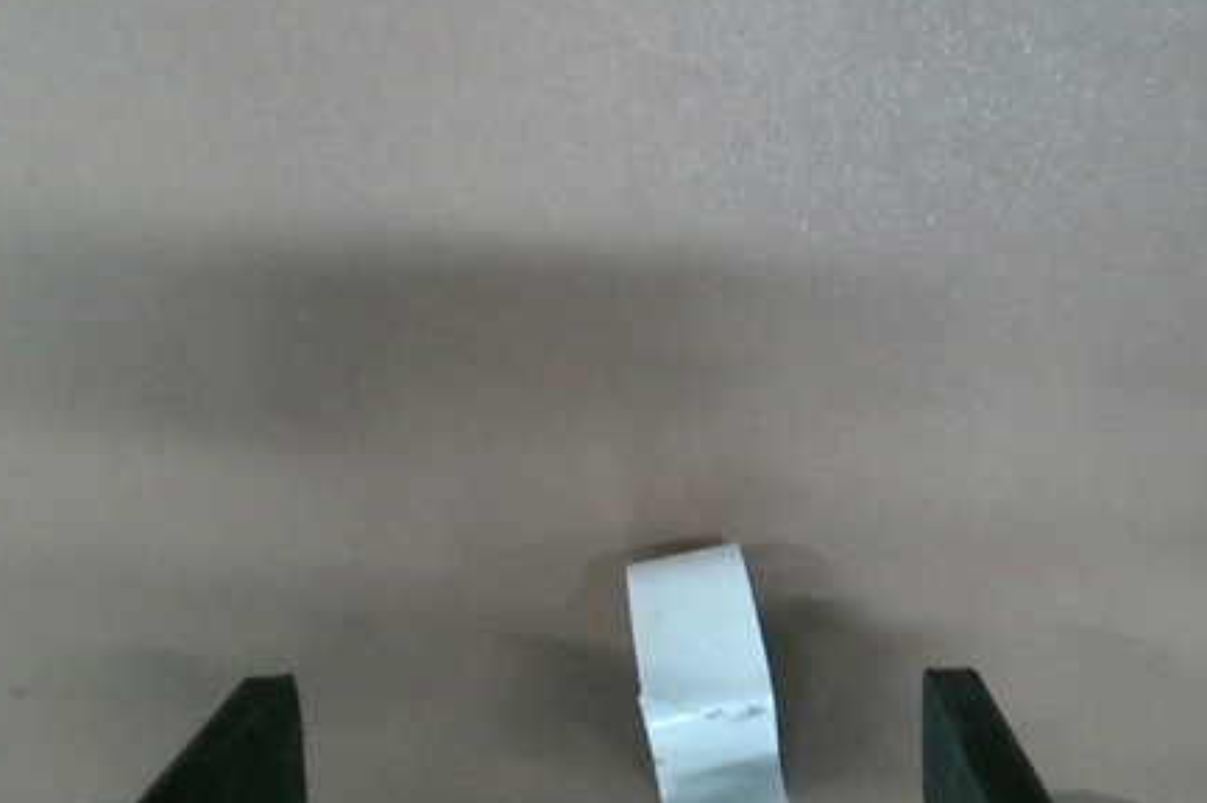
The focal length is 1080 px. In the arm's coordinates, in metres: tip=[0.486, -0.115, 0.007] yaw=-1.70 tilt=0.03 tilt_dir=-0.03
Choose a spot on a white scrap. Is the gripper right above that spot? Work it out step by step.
White scrap: at (717, 787)
Where the gripper would land: (615, 676)
Error right in the picture ≈ 0.015 m
Error up in the picture ≈ -0.008 m
Picture right, in the arm's axes = (cos(yaw), sin(yaw)) = (cos(-1.70), sin(-1.70)) = (-0.129, -0.992)
Picture up, in the arm's axes = (-sin(yaw), cos(yaw)) = (0.992, -0.129)
Move = error right · picture right + error up · picture up = 0.015 · (-0.129, -0.992) + (-0.008) · (0.992, -0.129) = (-0.010, -0.014) m
New position = tip + move = (0.486, -0.115) + (-0.010, -0.014) = (0.476, -0.129) m
Length of the move = √((-0.010)² + (-0.014)²) = 0.017 m
Lined up (within 0.02 m)? 0.017 < 0.02, so yes
